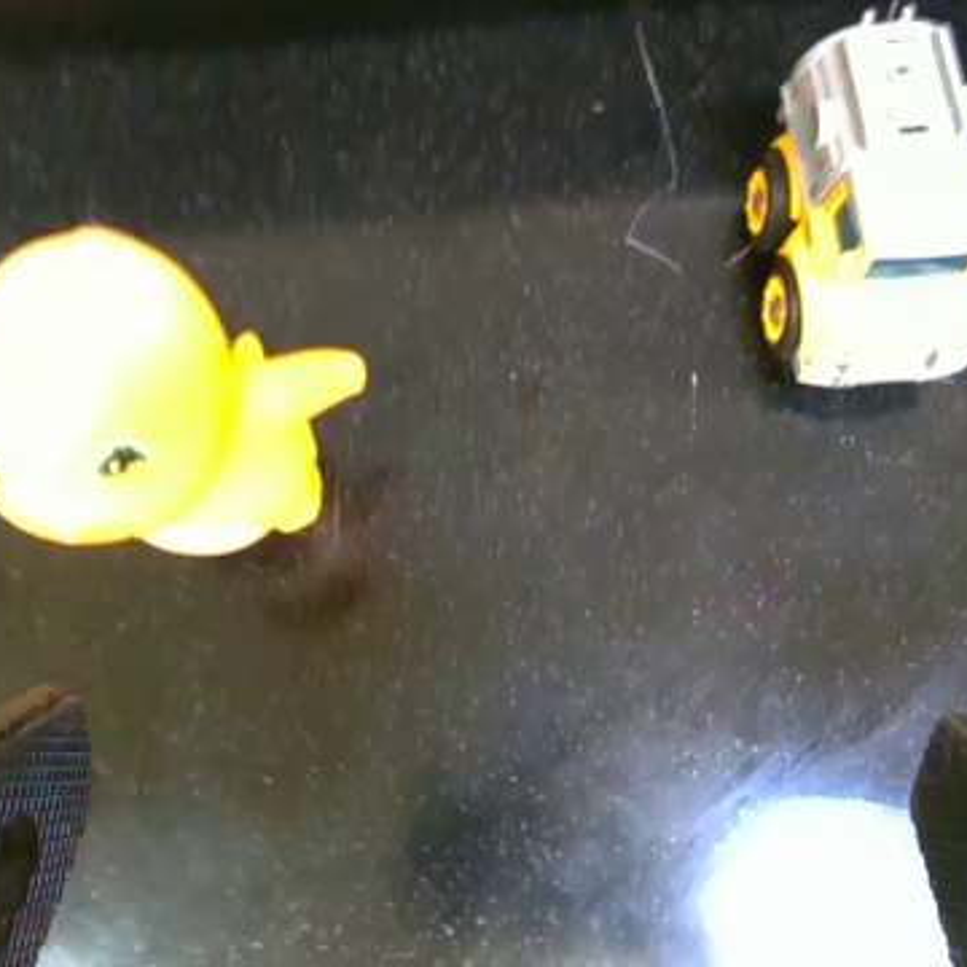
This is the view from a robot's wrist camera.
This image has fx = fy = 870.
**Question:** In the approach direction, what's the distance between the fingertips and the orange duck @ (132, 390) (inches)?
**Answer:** ~3.9 inches

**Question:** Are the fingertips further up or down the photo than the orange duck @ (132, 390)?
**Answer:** down

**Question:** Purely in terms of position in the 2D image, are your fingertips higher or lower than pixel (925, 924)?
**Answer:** higher

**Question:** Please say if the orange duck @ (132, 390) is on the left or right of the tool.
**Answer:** left

